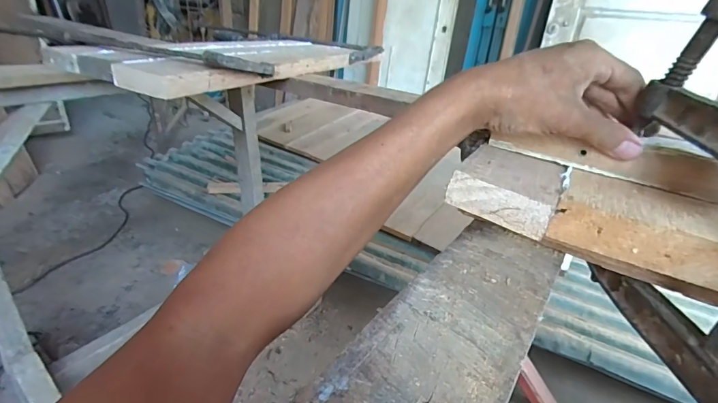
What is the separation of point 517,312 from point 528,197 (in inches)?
3.10

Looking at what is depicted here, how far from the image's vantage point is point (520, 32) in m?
2.36

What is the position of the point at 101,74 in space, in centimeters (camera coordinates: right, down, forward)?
(-40.2, -19.8, 60.3)

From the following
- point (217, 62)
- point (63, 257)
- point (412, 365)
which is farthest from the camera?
point (63, 257)

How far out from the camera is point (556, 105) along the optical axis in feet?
0.93

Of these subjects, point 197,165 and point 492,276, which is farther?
point 197,165

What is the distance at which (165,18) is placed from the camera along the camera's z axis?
7.869 feet

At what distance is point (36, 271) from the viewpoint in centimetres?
149.8

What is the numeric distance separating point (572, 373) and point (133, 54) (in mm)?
1412

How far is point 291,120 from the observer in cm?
226.0

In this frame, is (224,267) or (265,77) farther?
(265,77)

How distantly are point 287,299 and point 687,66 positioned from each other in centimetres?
32.8

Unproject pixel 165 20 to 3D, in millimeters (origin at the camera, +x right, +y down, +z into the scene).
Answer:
(-1203, -1127, 2400)

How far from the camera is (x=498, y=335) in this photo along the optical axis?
240 millimetres

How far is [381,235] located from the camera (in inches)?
59.91

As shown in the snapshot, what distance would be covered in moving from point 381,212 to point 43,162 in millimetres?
2706

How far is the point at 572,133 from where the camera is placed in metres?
0.29

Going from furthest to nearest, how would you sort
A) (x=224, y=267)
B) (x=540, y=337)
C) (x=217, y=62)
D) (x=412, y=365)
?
(x=540, y=337) > (x=217, y=62) > (x=224, y=267) > (x=412, y=365)

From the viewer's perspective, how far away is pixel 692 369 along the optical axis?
0.826 ft

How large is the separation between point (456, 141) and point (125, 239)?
71.92 inches

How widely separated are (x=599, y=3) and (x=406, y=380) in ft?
8.32

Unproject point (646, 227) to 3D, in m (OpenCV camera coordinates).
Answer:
(0.187, 0.017, 0.250)

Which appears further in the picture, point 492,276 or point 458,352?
point 492,276
